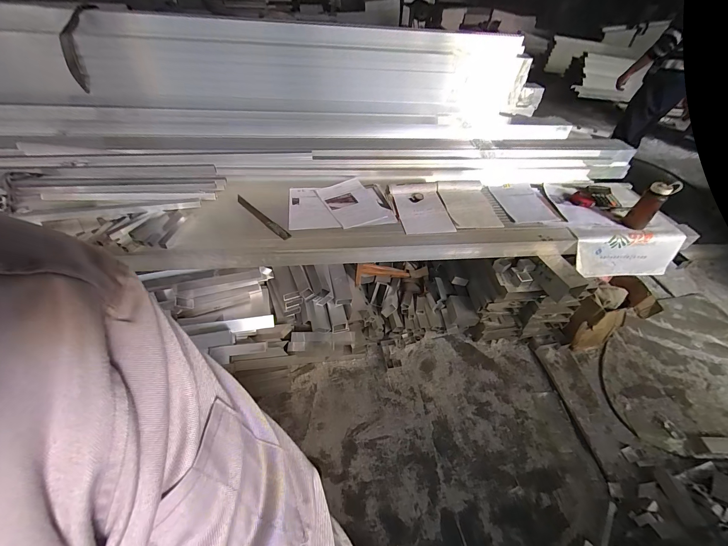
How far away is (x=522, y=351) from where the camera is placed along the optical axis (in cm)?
152.0

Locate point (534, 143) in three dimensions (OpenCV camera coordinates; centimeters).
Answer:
(82.7, -62.8, 150.2)

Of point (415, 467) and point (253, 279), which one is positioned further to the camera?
point (253, 279)

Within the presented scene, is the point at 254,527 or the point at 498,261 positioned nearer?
the point at 254,527

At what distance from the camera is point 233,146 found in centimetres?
138.4

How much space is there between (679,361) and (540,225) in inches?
43.68

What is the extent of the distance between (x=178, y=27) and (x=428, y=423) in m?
2.369

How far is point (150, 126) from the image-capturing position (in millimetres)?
1722

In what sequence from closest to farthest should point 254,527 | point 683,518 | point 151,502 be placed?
point 151,502, point 254,527, point 683,518

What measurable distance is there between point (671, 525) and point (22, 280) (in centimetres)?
172.0

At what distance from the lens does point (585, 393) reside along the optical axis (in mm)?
1418

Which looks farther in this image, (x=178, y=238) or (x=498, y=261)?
(x=498, y=261)

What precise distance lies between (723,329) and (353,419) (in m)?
2.018

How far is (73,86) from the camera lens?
1.929m

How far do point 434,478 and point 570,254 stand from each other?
1039 mm

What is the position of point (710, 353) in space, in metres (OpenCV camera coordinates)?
(1.745, 0.408, 1.558)

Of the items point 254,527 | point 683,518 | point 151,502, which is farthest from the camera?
point 683,518

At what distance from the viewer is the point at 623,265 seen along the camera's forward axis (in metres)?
1.280

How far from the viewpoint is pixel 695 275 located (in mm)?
1879

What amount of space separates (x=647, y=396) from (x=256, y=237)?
184.0 centimetres

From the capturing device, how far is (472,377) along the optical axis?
4.727 ft

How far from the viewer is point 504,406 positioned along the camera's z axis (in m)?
1.361

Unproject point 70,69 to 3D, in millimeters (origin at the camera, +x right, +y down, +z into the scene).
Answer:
(-1775, -1229, 1872)
